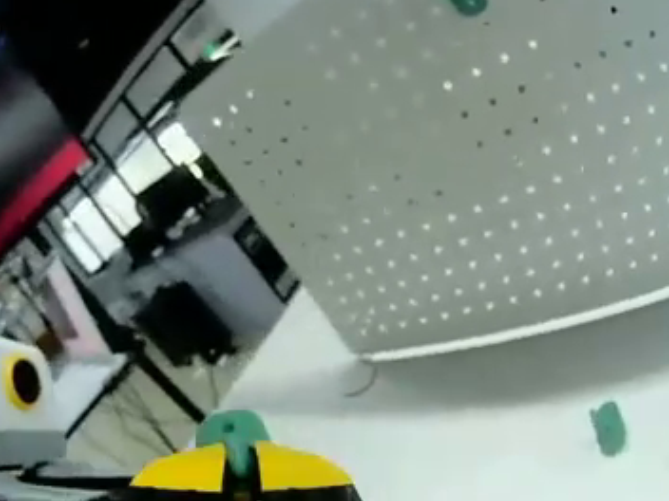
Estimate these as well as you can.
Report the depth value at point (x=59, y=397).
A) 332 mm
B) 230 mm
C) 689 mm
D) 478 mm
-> C
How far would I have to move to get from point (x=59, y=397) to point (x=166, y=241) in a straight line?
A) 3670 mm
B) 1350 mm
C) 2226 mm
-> C
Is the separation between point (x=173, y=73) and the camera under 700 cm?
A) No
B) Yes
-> B
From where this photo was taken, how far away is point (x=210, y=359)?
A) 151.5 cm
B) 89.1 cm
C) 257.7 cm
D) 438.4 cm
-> C
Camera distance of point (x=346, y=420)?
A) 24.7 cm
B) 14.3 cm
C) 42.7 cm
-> C
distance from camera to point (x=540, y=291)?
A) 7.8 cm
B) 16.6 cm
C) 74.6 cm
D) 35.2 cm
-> D
